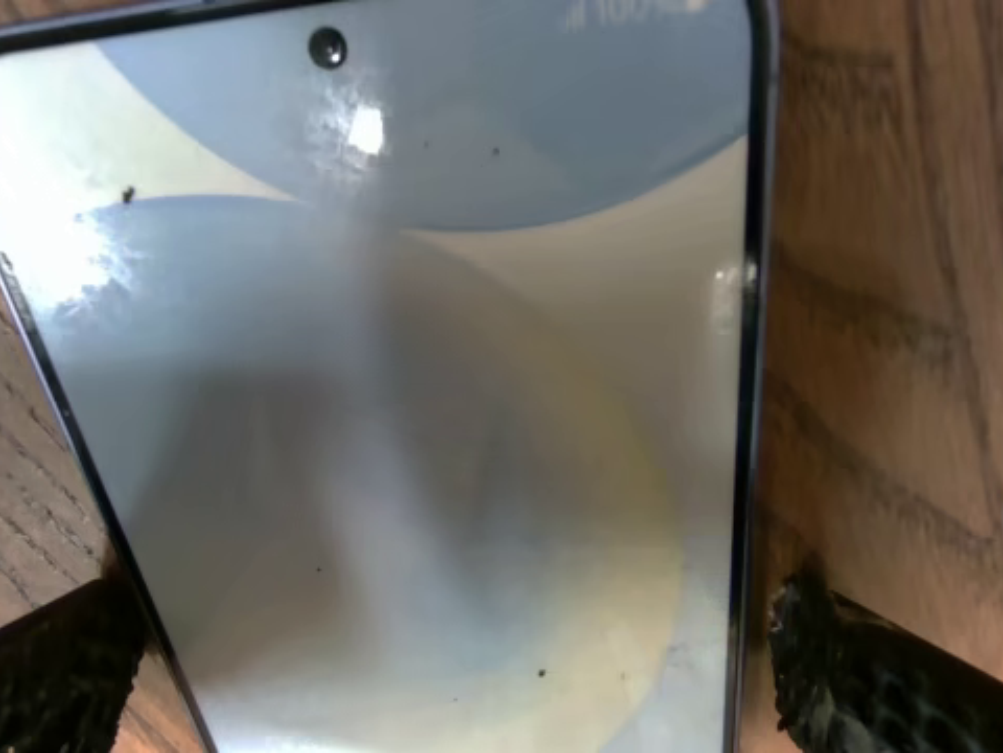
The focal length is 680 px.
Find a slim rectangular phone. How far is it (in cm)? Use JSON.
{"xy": [370, 222], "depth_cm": 6.4}
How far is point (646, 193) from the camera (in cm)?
6.2
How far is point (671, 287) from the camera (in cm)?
6.6
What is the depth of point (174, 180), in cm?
6.3
